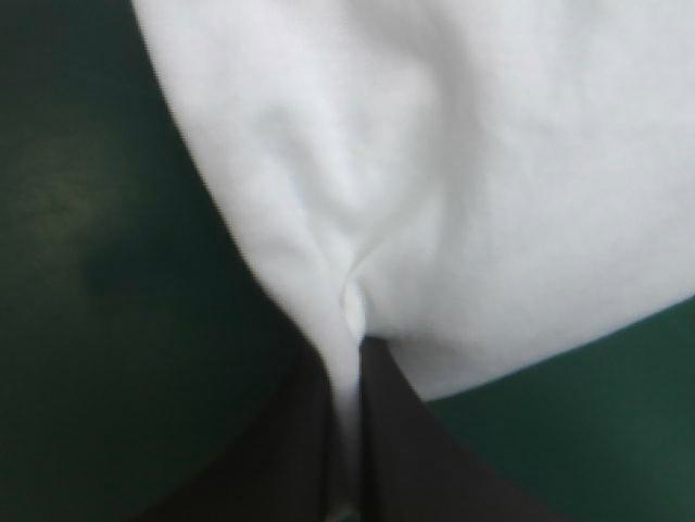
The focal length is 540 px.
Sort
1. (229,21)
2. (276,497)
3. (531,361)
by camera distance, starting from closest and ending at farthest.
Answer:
(276,497) < (229,21) < (531,361)

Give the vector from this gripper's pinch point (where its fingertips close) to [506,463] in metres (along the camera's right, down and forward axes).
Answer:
(0.039, 0.026, 0.014)

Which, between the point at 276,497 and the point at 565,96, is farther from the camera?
the point at 565,96

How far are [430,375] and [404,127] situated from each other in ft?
0.177

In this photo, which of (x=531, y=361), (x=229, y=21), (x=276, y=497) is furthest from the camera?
(x=531, y=361)

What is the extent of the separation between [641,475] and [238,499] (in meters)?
0.122

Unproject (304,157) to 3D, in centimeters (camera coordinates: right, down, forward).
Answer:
(-0.7, -1.5, 10.2)

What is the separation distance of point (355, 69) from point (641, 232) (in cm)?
6.7

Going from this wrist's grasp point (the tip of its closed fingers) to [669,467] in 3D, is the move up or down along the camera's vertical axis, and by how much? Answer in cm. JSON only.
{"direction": "down", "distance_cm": 2.9}

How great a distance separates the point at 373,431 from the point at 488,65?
0.218 ft

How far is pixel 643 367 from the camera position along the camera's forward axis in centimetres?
12.9

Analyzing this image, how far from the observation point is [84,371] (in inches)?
4.59

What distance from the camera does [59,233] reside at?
0.106 meters

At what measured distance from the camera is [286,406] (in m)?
0.087

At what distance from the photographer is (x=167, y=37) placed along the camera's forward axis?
0.093 metres

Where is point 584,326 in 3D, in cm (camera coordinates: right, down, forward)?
(5.3, 2.0, 11.8)

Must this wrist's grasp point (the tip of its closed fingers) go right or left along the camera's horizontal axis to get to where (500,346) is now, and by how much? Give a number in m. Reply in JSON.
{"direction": "right", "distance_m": 0.032}

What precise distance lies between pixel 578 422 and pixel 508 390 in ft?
0.076

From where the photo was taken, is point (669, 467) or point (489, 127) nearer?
point (489, 127)

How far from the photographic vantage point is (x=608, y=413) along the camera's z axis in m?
0.133

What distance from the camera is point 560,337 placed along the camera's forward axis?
118 millimetres

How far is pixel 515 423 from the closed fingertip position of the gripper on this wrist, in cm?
4.3

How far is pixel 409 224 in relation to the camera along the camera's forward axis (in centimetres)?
10.8

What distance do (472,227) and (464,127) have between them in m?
0.020

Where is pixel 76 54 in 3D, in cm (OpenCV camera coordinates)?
(-4.8, -3.2, 9.7)

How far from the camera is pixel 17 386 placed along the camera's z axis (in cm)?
11.6

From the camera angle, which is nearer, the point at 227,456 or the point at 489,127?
the point at 227,456
